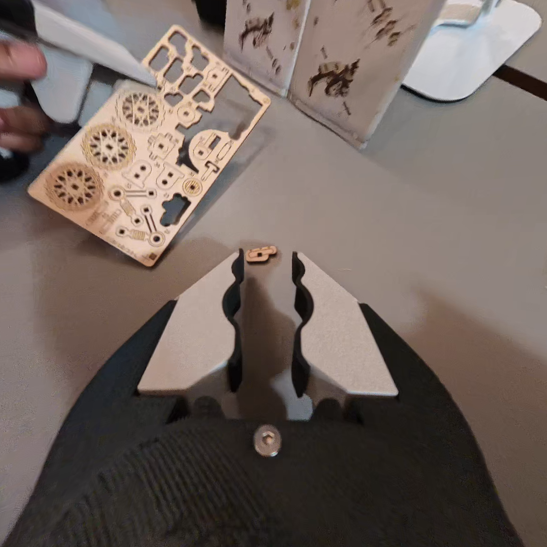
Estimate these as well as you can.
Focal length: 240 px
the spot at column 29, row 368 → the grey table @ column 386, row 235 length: 9.8 inches
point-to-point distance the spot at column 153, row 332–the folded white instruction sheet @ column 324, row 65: 8.7 inches
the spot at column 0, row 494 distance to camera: 5.0 inches
